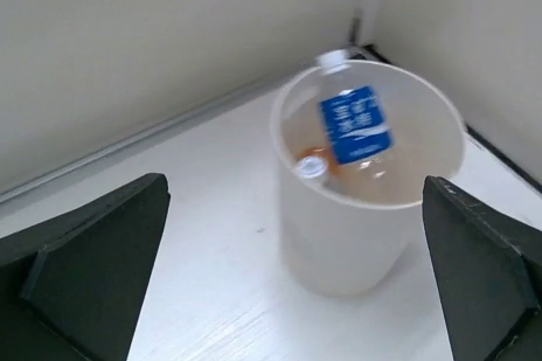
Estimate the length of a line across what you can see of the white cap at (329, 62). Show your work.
Actual span: about 3.5 cm
Edges: (320, 66), (348, 56)
Span in pixels = sqrt((348 - 320)^2 + (66 - 56)^2) = 30 px
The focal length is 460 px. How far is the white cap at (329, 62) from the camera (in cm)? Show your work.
Depth = focal length * actual span / span in pixels = 460 * 3.5 / 30 = 53.7 cm
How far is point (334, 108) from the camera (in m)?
0.49
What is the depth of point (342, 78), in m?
0.54
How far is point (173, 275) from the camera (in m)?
0.58
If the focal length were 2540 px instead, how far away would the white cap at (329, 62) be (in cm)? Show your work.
Depth = focal length * actual span / span in pixels = 2540 * 3.5 / 30 = 296.3 cm
